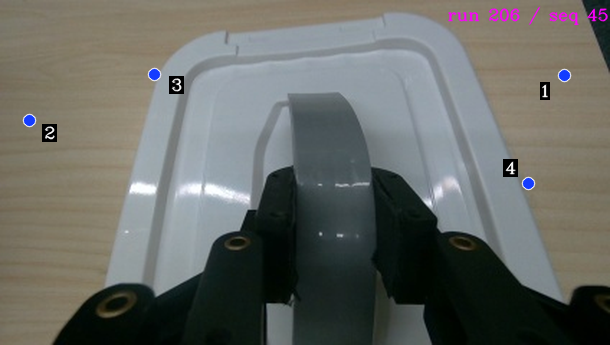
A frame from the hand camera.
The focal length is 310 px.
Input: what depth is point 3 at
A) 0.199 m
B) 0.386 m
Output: A) 0.199 m
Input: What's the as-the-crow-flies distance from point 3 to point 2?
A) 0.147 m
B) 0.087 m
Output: B) 0.087 m
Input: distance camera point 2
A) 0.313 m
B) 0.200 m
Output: B) 0.200 m
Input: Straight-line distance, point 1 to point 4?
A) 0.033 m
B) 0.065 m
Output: B) 0.065 m
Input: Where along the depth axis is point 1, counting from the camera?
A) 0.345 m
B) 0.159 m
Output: B) 0.159 m
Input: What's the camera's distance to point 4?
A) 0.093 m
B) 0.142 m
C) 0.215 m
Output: B) 0.142 m
